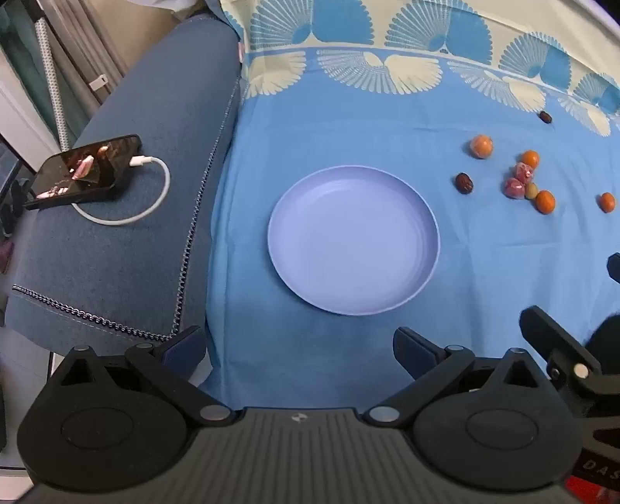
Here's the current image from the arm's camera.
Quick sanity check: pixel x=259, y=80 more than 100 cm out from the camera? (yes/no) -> no
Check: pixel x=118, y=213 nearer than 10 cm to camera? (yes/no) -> no
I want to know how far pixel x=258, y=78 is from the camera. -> 52.5 cm
